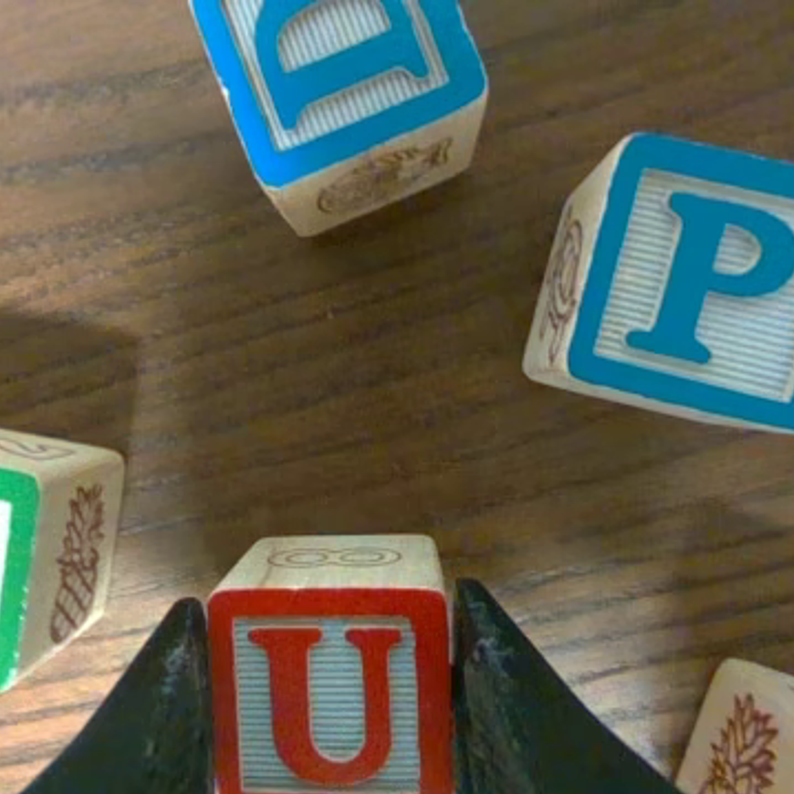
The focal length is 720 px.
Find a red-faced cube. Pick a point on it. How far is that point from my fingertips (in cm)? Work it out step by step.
Where the fingertips would meet: at (309, 658), depth ≈ 9.5 cm
Red-faced cube: at (330, 633), depth ≈ 8.4 cm
Ahead = object depth − fingertip depth = 8.4 − 9.5 = -1.1 cm
Right of the fingertips ≈ 0.2 cm
Down from the fingertips ≈ -0.7 cm
Total distance = √(ahead² + right² + down²) = √((-1.1)² + 0.2² + (-0.7)²) = 1.3 cm
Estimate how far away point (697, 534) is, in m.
0.112
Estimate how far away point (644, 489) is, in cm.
11.3
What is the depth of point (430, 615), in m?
0.084
